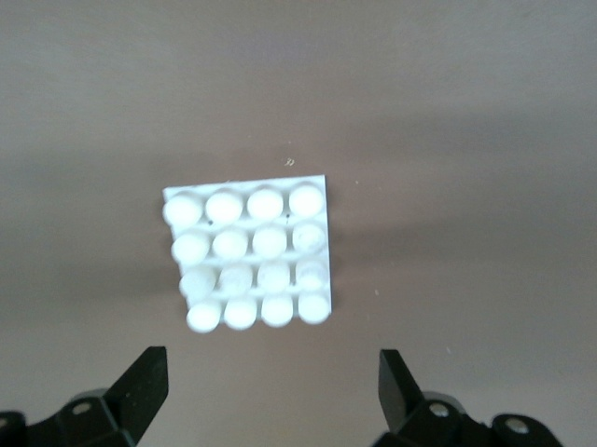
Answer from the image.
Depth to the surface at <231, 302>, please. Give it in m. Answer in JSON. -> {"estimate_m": 0.314}
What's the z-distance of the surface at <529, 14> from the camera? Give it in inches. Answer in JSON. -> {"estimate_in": 10.0}
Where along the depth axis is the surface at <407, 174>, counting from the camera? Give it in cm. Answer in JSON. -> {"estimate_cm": 29.2}
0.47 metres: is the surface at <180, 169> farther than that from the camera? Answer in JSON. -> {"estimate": false}
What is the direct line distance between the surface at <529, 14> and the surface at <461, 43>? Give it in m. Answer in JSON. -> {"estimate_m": 0.050}
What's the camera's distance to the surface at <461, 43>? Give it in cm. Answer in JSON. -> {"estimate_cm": 25.9}
